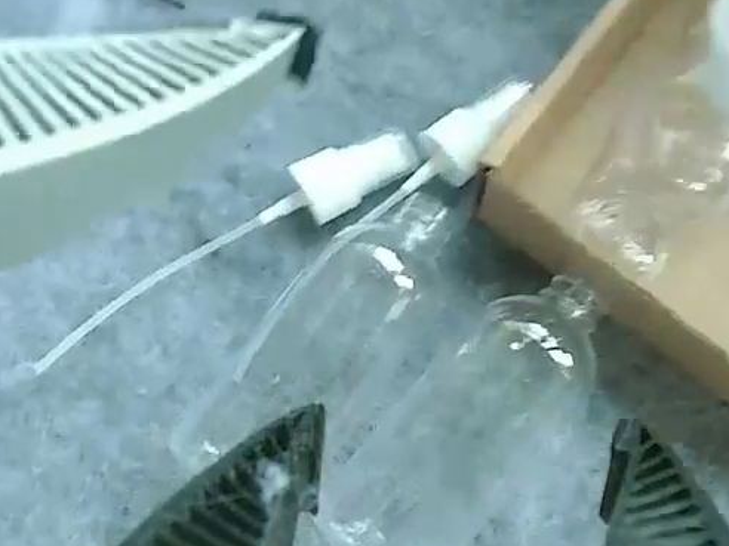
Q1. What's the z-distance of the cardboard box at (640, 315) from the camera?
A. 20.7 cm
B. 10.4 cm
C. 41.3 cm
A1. A

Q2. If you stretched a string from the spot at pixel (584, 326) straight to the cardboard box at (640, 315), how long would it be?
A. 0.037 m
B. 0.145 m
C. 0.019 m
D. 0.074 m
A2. C

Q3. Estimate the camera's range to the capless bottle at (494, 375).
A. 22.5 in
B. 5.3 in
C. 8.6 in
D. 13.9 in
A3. C

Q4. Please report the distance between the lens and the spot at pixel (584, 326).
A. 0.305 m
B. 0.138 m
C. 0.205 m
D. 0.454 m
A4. C

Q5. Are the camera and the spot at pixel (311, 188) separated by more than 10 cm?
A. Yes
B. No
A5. A

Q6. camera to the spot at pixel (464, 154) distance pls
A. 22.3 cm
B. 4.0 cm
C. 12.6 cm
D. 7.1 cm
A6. A

